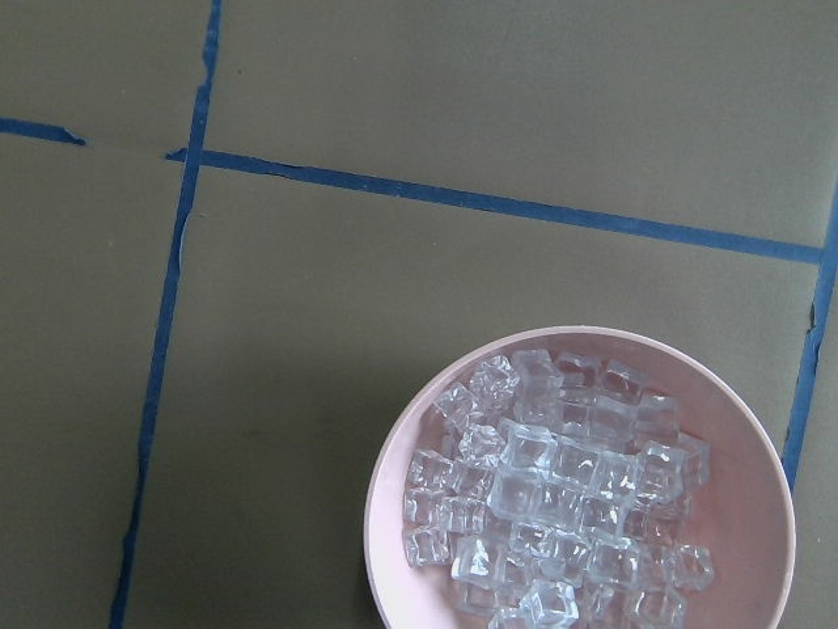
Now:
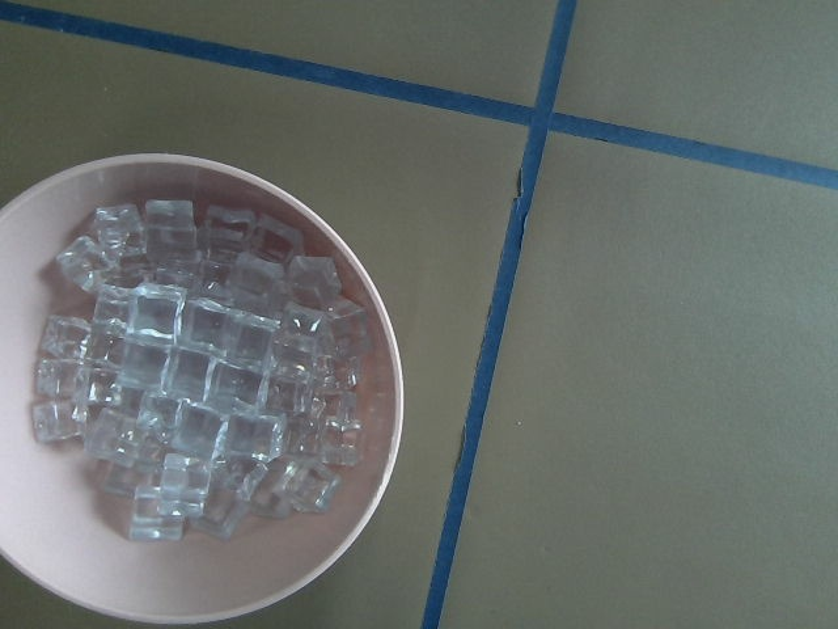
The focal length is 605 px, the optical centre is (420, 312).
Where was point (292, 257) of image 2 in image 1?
[640, 398]
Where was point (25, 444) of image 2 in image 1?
[403, 570]
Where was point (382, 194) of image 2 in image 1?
[684, 329]
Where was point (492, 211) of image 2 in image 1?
[787, 342]
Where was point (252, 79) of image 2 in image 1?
[565, 232]
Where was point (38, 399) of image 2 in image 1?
[407, 526]
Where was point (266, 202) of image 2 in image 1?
[639, 355]
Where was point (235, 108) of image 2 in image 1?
[549, 257]
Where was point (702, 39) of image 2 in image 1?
out of view
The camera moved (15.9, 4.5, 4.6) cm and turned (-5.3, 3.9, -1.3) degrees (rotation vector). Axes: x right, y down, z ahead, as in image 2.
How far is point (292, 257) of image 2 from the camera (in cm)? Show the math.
In image 1: (640, 398)
Lens distortion: small
Corrected for the turn = (640, 398) rotated by (5.3, -3.9, 1.3) degrees = (591, 345)
Parallax in x = 591 - 292 = 299 px
Pixels from centre = 591 - 420 = 171 px
Depth = (focal length · move right - pixels from centre · move ahead) / parallax = (605 · 15.9 - 171 · 4.6) / 299 = (9619.5 - 786.6) / 299 = 8832.9 / 299 = 29.5 cm
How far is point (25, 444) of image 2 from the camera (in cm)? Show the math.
In image 1: (403, 570)
Lens distortion: small
Corrected for the turn = (403, 570) rotated by (5.3, -3.9, 1.3) degrees = (358, 506)
Parallax in x = 358 - 25 = 333 px
Pixels from centre = 358 - 420 = -62 px
Depth = (focal length · move right - pixels from centre · move ahead) / parallax = (605 · 15.9 - (-62) · 4.6) / 333 = (9619.5 - (-285.2)) / 333 = 9904.7 / 333 = 29.7 cm
